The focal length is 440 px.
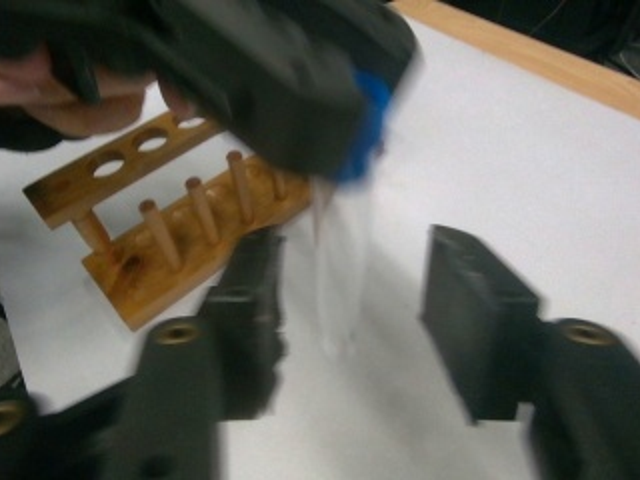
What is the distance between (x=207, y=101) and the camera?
80mm

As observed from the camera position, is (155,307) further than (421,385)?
Yes

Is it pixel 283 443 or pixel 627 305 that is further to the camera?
pixel 627 305

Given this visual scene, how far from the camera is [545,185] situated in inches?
13.28

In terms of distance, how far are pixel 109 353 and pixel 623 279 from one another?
0.33m

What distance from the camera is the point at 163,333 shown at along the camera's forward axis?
71 mm

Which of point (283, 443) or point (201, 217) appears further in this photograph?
point (201, 217)

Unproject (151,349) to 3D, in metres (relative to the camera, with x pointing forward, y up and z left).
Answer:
(0.067, -0.017, 0.026)

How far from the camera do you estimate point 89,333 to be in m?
0.28

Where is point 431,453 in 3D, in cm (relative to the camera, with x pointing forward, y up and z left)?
(21.9, -10.7, -5.6)

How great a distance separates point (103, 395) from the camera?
68mm

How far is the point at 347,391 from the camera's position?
24.2 cm

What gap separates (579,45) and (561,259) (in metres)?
1.49

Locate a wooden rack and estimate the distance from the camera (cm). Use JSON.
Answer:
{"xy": [179, 213], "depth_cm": 32.2}

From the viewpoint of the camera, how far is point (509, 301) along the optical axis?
0.234 feet

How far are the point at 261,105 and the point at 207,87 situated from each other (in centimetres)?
1.2

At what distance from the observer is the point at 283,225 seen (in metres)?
0.33

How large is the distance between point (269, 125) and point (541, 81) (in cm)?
44.1
